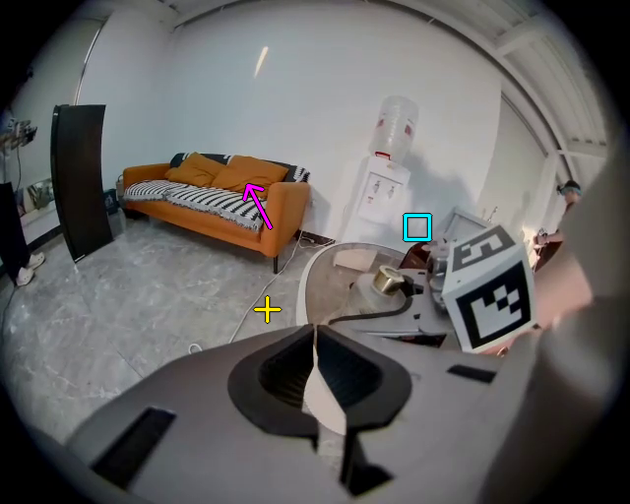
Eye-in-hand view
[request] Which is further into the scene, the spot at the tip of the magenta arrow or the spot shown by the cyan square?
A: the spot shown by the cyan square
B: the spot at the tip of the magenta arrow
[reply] A
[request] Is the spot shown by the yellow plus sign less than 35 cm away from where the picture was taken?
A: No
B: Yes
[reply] A
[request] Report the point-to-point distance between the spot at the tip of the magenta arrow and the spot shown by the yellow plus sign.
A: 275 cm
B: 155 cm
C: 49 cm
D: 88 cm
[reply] D
